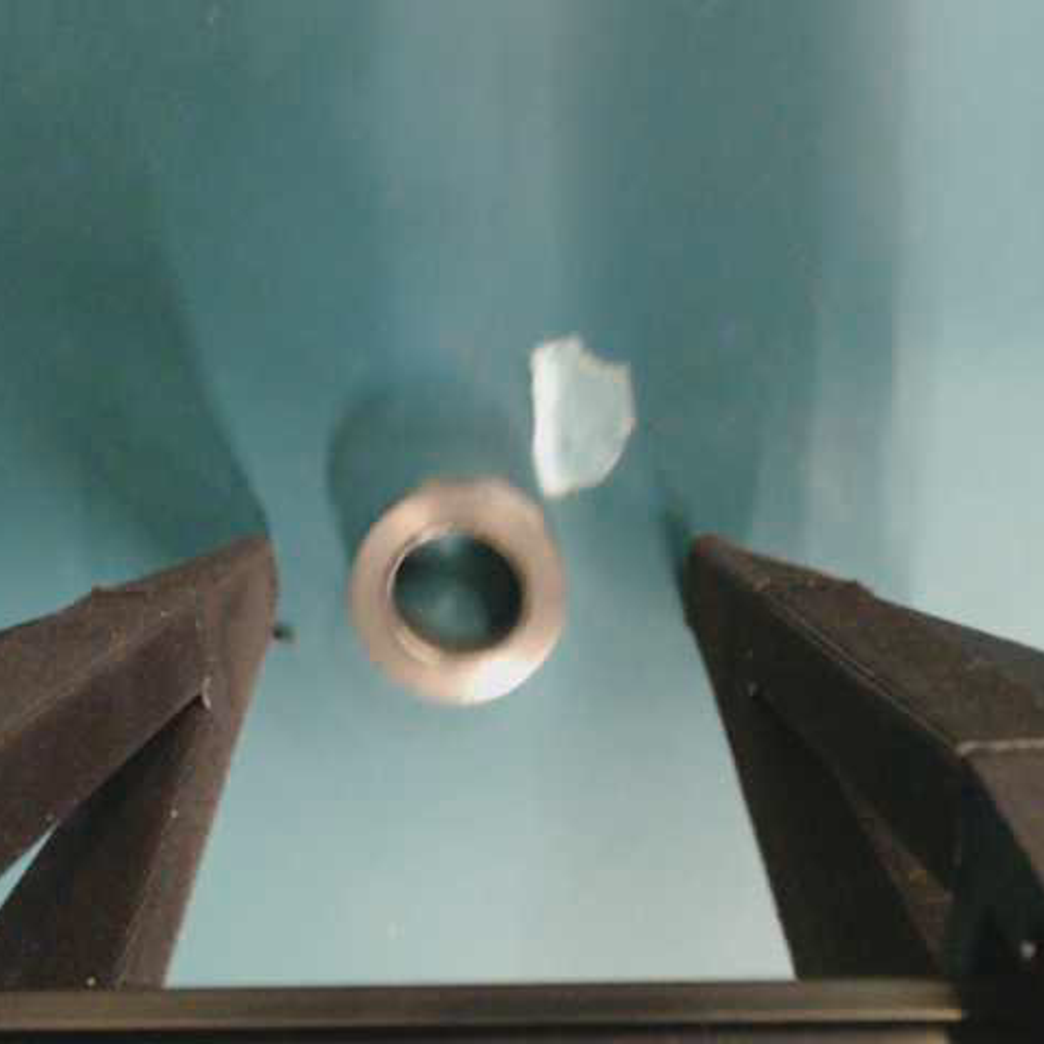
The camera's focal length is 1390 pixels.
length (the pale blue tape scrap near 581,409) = 1.7 cm
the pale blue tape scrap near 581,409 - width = 1.2 cm
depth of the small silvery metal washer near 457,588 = 15.9 cm
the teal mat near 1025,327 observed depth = 15.3 cm
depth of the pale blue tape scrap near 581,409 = 15.5 cm
